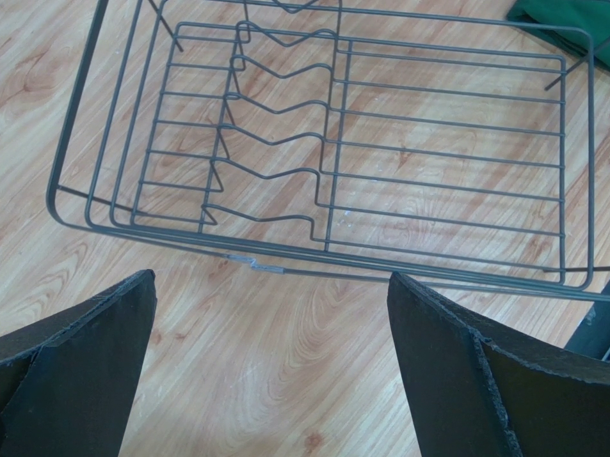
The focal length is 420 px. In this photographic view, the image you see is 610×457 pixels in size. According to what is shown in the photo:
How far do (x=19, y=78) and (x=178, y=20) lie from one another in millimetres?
177

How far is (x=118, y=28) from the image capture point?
1.391 feet

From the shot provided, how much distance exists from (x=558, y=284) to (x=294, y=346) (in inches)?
9.03

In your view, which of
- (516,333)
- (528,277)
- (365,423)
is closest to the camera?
(516,333)

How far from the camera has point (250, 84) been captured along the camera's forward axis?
0.411 metres

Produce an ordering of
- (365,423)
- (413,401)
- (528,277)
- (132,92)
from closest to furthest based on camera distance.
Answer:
(413,401) → (365,423) → (528,277) → (132,92)

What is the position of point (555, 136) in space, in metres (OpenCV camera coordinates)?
(0.231, -0.085, 0.402)

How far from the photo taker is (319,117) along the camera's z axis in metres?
0.403

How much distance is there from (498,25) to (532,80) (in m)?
0.066

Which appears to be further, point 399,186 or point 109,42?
point 109,42

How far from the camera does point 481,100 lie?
409 millimetres

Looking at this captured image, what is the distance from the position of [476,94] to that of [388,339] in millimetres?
246

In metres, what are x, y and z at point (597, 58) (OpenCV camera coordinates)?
(0.269, -0.157, 0.403)

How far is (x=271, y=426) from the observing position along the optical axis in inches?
13.48

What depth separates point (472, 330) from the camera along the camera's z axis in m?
0.094

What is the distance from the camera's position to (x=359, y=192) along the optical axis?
0.388 meters

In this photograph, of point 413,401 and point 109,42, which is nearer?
point 413,401

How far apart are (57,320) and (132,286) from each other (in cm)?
2.9

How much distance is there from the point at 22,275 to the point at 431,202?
0.383m

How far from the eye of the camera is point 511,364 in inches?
2.97

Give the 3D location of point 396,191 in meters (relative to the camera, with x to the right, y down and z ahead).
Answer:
(0.083, -0.034, 0.388)

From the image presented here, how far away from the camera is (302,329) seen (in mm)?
360
